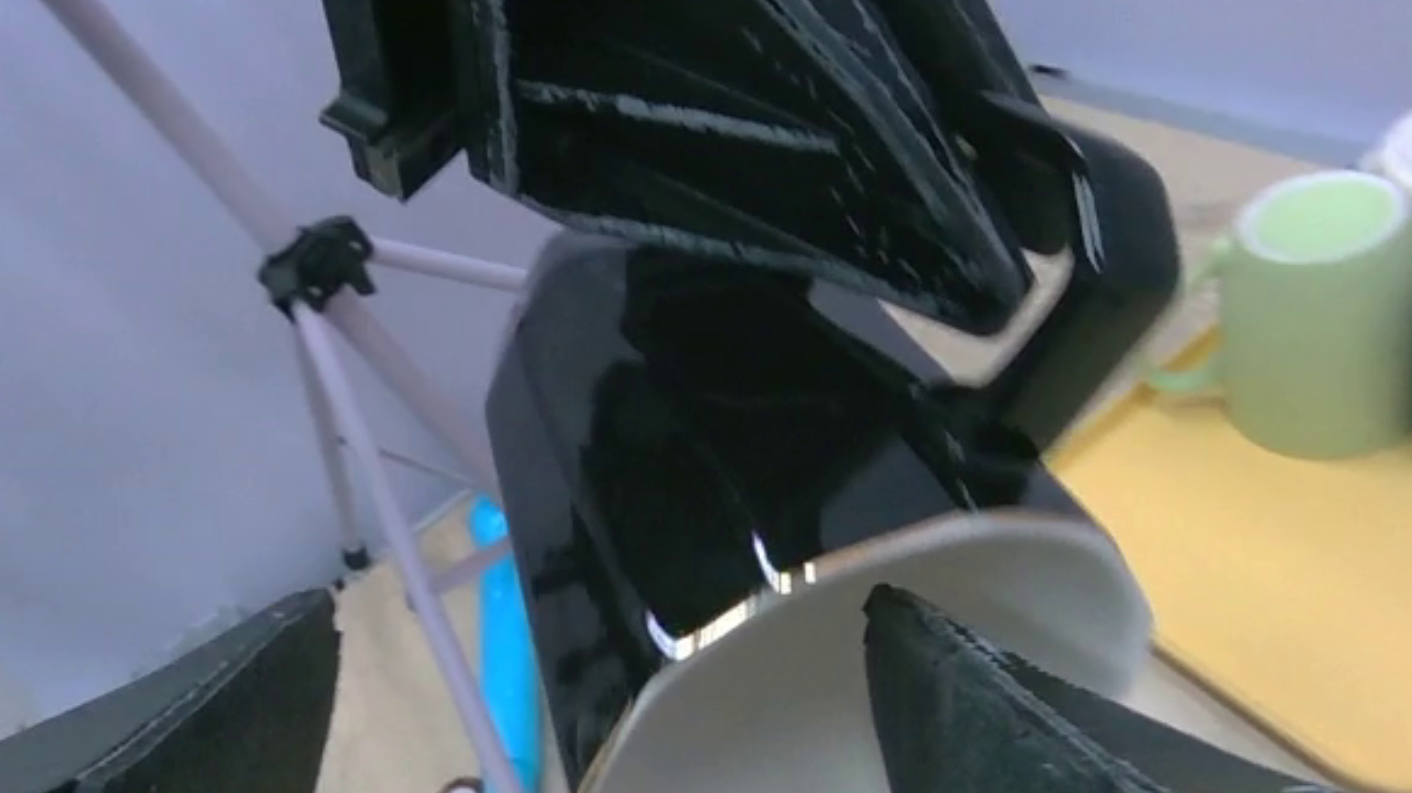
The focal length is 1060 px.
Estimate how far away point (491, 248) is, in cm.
69.4
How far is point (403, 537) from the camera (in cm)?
49.9
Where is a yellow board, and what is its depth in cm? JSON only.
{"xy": [1391, 624], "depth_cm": 39.7}
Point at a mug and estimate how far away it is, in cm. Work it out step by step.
Position in the image: (1325, 272)
Endpoints: (1259, 444), (1386, 183)
Span in pixels = sqrt((1386 - 1259)^2 + (444 - 183)^2) = 290 px
True span: about 11.8 cm
Distance = focal length * true span / span in pixels = 1060 * 11.8 / 290 = 43.1 cm
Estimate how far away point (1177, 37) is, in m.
0.67
